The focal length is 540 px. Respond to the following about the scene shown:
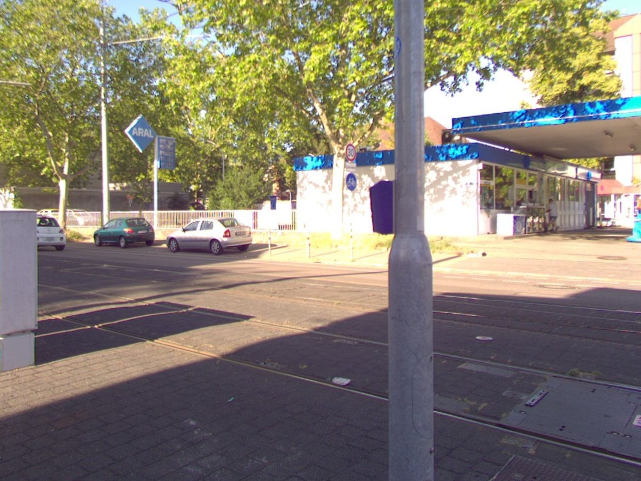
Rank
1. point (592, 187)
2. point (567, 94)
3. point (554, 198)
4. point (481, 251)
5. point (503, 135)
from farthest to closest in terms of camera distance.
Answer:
1. point (567, 94)
2. point (592, 187)
3. point (554, 198)
4. point (503, 135)
5. point (481, 251)

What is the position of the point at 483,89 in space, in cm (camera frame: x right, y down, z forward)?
(613, -558, 2100)

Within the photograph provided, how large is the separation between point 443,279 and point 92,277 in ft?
25.8

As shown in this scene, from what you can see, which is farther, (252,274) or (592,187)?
(592,187)

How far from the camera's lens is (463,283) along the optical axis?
38.1 ft

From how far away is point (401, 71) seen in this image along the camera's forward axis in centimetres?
189

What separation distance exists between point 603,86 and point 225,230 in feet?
141

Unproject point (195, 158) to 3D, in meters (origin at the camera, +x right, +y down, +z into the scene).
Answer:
(-13.42, -8.47, 56.73)

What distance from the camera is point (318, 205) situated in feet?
92.5

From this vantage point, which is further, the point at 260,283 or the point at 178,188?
the point at 178,188

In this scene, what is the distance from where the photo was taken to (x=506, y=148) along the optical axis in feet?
96.2

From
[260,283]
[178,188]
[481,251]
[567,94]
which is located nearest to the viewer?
[260,283]

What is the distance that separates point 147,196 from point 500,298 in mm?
49372

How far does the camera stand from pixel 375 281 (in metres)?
11.3

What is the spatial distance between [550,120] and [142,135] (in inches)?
805

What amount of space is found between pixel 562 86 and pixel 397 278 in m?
44.5

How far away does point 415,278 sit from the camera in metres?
12.9

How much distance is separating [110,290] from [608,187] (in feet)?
167

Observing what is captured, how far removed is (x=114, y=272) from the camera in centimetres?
1246

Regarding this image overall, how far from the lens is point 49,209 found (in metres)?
45.1

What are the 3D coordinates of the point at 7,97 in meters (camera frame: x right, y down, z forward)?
(-18.40, -8.11, 29.85)

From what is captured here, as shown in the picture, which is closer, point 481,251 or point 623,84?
point 481,251

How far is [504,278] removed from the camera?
13.5m
